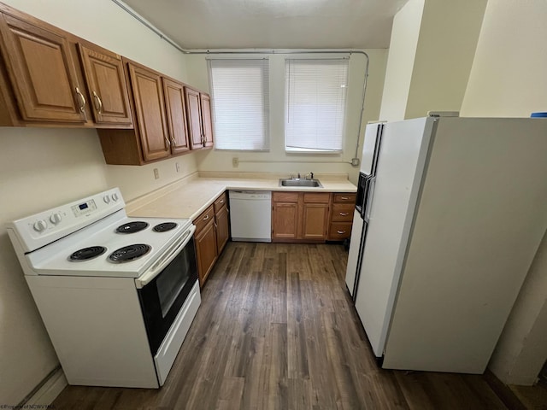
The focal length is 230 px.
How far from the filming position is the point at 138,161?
1.74 meters

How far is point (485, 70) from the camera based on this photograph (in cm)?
157

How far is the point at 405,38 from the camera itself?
187 cm

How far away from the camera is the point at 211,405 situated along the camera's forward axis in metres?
1.37

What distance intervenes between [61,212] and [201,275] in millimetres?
1241

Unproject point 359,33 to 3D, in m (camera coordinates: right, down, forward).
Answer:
(0.97, -1.93, 2.55)

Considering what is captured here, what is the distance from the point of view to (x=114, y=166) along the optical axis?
6.21 feet

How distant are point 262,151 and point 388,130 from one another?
219cm

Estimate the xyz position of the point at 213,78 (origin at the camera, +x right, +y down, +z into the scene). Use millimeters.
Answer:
(-850, -1791, 3188)

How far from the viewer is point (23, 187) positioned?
48.5 inches

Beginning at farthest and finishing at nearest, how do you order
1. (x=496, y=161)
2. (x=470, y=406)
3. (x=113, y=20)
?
(x=113, y=20) → (x=470, y=406) → (x=496, y=161)

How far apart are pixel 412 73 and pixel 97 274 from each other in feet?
8.14

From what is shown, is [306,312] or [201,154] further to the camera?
[201,154]

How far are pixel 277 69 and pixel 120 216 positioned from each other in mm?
2669

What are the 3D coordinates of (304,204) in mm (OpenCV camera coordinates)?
(423, -6, 3062)

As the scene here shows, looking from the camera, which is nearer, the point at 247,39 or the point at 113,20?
the point at 113,20

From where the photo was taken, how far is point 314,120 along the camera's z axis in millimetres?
3291

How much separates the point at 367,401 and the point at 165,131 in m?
2.56

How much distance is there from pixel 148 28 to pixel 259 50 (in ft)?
4.39

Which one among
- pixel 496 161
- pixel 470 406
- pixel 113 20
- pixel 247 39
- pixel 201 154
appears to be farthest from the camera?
pixel 201 154

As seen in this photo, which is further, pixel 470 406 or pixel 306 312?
pixel 306 312

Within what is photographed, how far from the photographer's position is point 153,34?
2389 mm

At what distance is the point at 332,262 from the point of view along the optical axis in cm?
285
